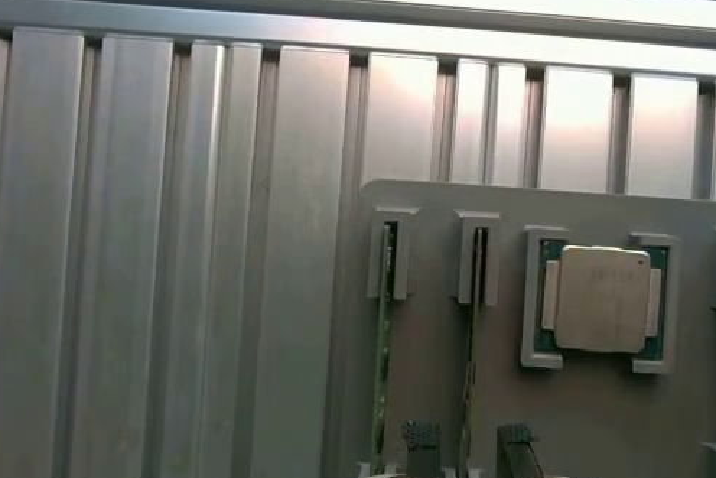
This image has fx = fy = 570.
<question>Would you say the square silver CPU chip is wider than 2 cm?
(1) Yes (2) No</question>
<answer>(1) Yes</answer>
<question>how far away is the square silver CPU chip from the camera in this shot
(1) 23.5 cm (2) 45.5 cm</question>
<answer>(1) 23.5 cm</answer>
